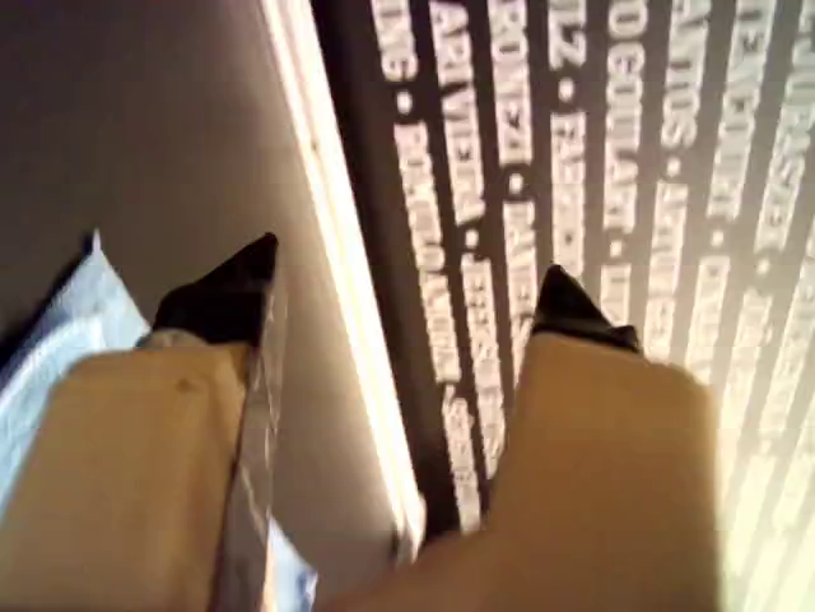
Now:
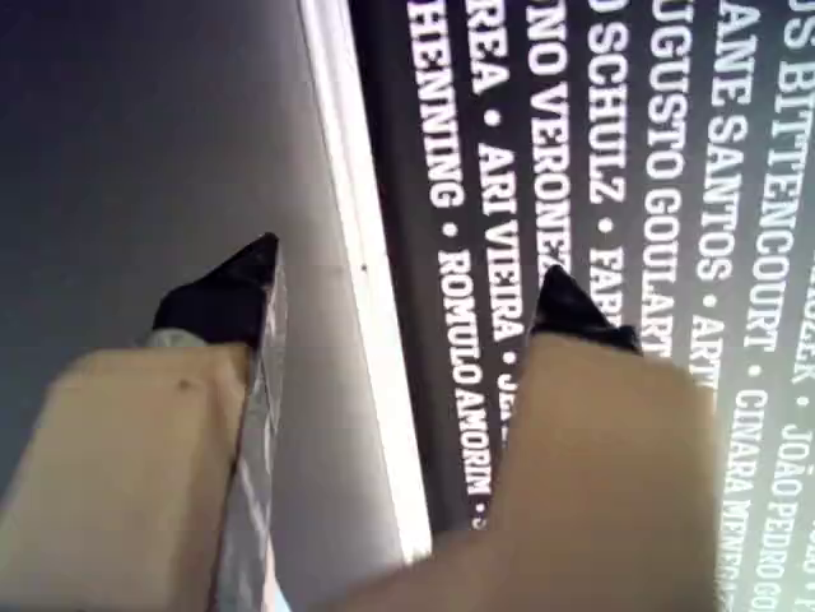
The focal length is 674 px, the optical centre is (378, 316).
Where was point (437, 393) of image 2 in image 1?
[401, 279]
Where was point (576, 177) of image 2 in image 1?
[534, 40]
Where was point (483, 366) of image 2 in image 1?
[446, 249]
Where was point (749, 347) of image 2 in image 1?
[712, 215]
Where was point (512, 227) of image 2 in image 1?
[469, 99]
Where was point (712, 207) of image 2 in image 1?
[677, 67]
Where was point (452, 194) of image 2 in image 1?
[405, 65]
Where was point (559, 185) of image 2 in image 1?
[517, 49]
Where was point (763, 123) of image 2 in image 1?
out of view
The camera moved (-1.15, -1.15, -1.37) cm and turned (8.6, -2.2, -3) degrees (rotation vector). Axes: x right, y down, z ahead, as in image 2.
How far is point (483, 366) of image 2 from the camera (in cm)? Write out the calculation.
In image 1: (446, 249)
Lens distortion: small
Without the rotation = (446, 249) rotated by (-8.6, 2.2, 3) degrees = (473, 355)
Disparity in y = 355 - 366 = -11 px
Pixels from centre = 355 - 316 = 39 px
Depth = (focal length * move down - pixels from centre * move ahead) / disparity = (674 * (-1.15) - 39 * (-1.37)) / (-11) = (-775.1 - (-53.43)) / (-11) = -721.67 / (-11) = 65.6 cm
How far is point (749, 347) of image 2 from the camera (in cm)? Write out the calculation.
In image 1: (712, 215)
Lens distortion: small
Without the rotation = (712, 215) rotated by (-8.6, 2.2, 3) degrees = (744, 334)
Disparity in y = 334 - 347 = -13 px
Pixels from centre = 334 - 316 = 18 px
Depth = (focal length * move down - pixels from centre * move ahead) / disparity = (674 * (-1.15) - 18 * (-1.37)) / (-13) = (-775.1 - (-24.66)) / (-13) = -750.44 / (-13) = 57.7 cm
